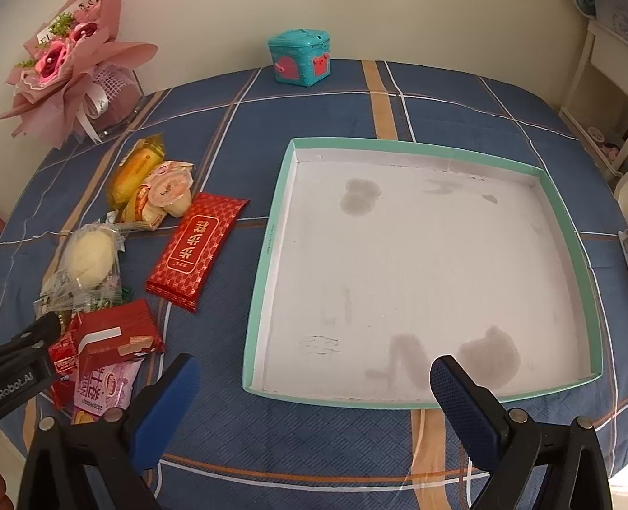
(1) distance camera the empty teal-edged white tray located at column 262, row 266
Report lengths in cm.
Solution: Somewhere near 19.3 centimetres.
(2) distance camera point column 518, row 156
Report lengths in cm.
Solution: Somewhere near 27.8 centimetres.
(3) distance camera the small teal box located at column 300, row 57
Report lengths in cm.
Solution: Somewhere near 33.4 centimetres.
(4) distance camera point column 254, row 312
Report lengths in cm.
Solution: Somewhere near 17.5 centimetres.
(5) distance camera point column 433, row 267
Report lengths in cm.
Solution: Somewhere near 21.0 centimetres.
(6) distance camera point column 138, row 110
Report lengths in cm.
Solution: Somewhere near 43.3 centimetres.
